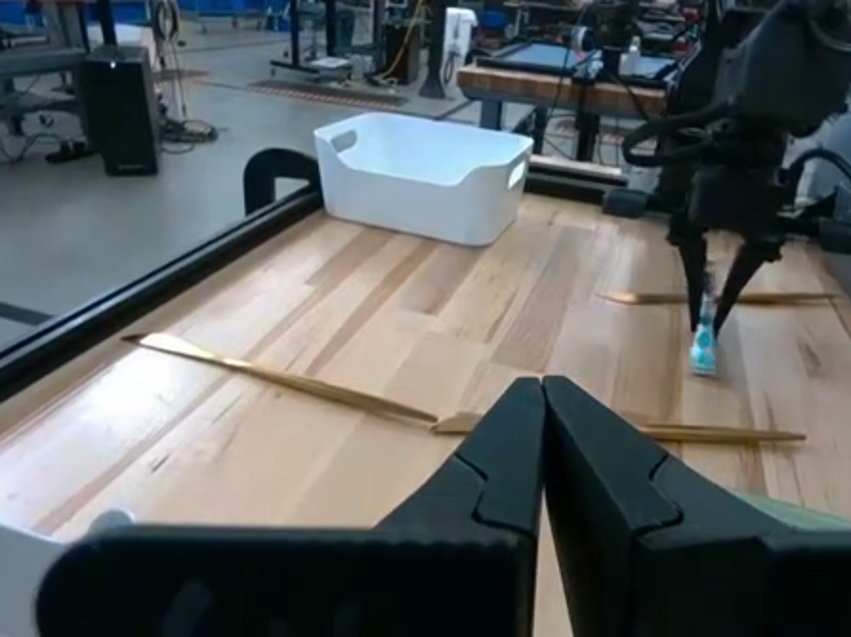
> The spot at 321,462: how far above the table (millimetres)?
0
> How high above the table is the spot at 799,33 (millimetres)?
216
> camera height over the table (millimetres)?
230
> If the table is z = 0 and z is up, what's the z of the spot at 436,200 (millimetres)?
42
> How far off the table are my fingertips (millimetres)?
163
